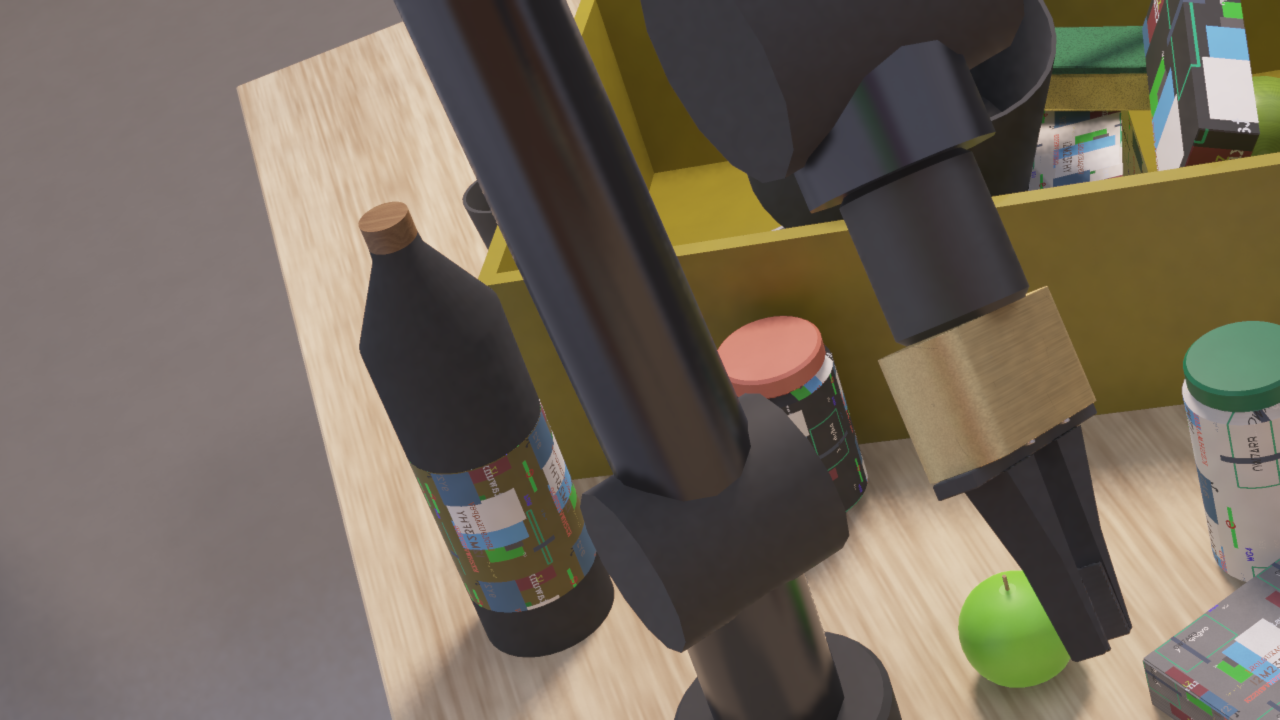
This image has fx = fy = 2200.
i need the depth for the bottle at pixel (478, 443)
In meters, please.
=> It's about 1.30 meters away.
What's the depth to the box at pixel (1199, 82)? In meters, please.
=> Its depth is about 1.34 meters.
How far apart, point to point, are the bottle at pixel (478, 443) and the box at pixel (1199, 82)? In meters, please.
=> Around 0.49 meters.
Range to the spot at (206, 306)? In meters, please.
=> Looks like 3.14 meters.
